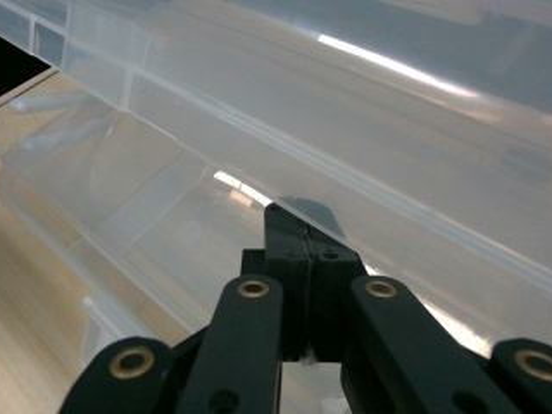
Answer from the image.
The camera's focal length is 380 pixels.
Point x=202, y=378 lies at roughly 52 mm from the camera.
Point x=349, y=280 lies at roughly 83 mm from the camera.
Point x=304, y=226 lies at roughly 105 mm from the camera.
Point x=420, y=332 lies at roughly 63 mm from the camera.
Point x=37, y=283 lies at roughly 303 mm from the camera.
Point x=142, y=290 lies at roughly 296 mm from the camera.
